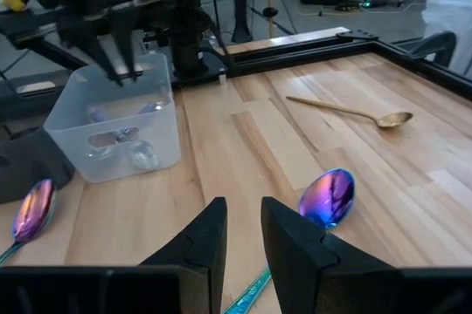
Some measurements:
**how much do i slide the jaws over and up or down so they're lined up on the iridescent spoon at (x=35, y=213)
A. right: 201 millimetres, up: 98 millimetres
B. left: 201 millimetres, down: 98 millimetres
C. right: 201 millimetres, down: 98 millimetres
D. left: 201 millimetres, up: 98 millimetres**
B.

**What left-right shift would put the TCP in line with the gold spoon at (x=392, y=120)?
A. right: 214 millimetres
B. left: 214 millimetres**
A.

